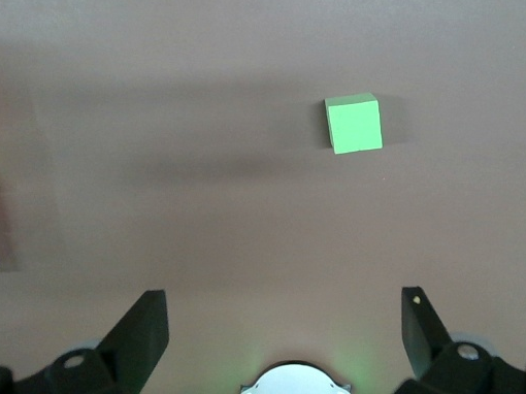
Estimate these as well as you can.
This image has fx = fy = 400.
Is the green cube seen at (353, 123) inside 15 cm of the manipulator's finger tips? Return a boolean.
false
